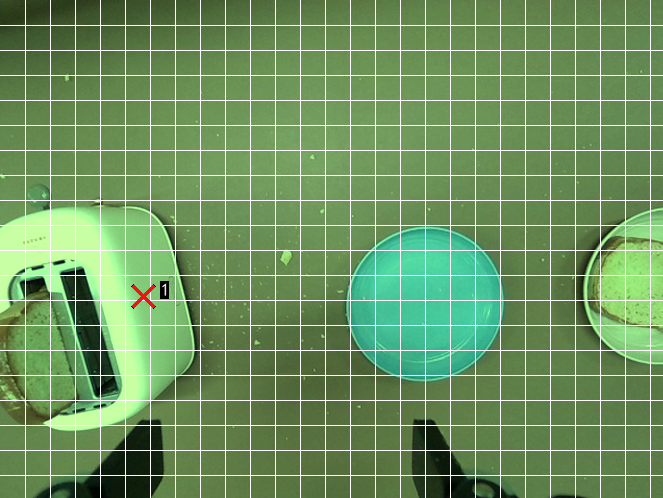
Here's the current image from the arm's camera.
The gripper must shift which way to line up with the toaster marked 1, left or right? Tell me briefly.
Left, judging by the image.

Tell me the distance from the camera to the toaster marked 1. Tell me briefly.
Close to 43.8 cm.

